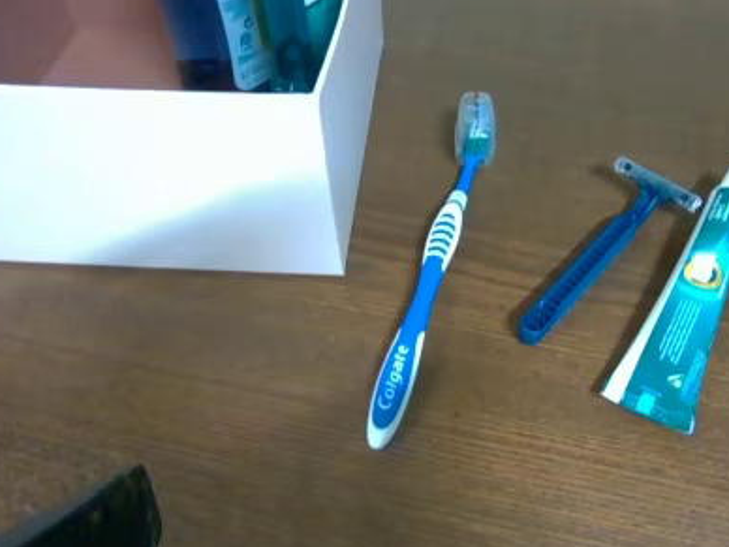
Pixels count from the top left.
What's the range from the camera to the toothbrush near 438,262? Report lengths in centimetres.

26.0 centimetres.

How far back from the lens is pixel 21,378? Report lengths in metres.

0.252 metres.

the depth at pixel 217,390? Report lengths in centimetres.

24.2 centimetres.

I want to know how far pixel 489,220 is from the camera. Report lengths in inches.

11.3 inches.

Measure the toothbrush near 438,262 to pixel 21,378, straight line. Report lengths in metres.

0.169 metres.

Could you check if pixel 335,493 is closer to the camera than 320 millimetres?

Yes.

